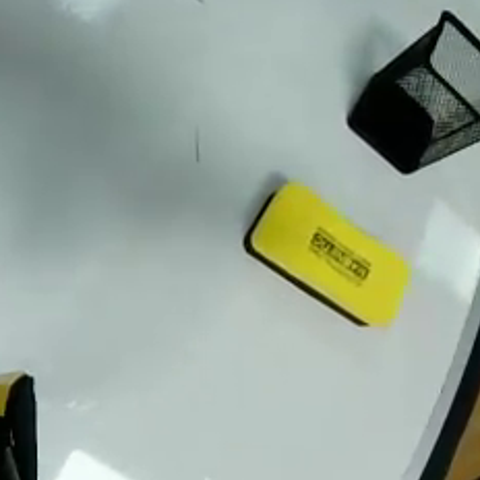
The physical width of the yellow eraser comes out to 5cm.
